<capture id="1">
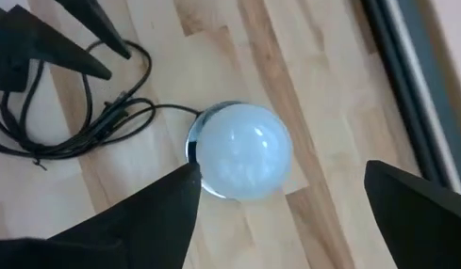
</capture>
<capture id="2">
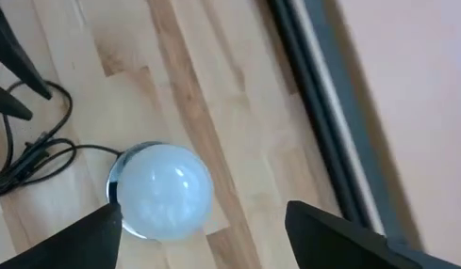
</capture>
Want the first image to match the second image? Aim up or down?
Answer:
Up
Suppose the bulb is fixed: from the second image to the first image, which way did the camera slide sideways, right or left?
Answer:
Left
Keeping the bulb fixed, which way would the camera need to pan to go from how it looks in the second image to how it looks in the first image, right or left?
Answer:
Left
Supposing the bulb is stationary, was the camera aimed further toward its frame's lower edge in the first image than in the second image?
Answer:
Yes
